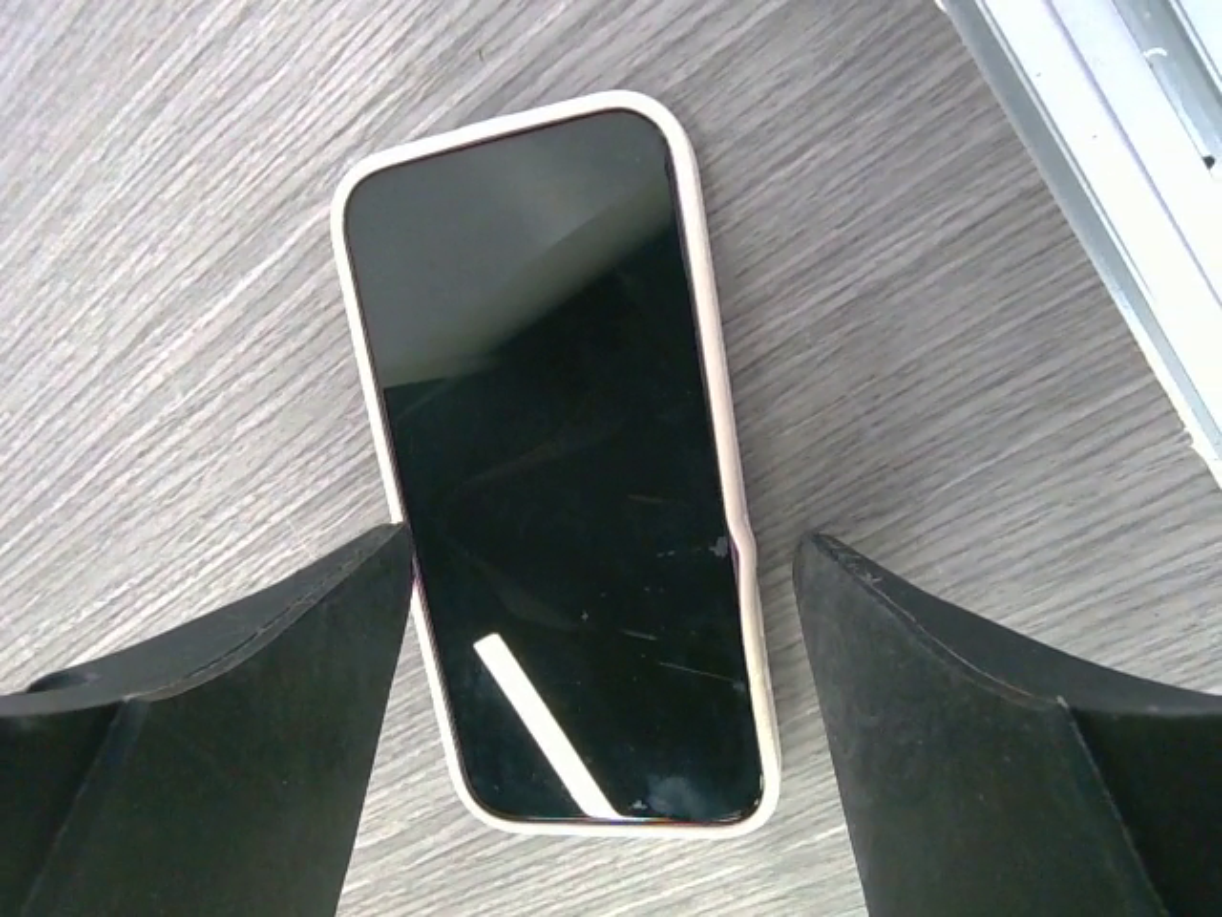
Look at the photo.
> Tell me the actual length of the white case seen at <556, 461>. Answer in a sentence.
It comes to about 6.0 inches.
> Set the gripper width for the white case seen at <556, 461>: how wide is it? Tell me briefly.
Around 3.0 inches across.
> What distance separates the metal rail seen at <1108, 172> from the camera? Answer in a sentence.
It's 5.0 inches away.
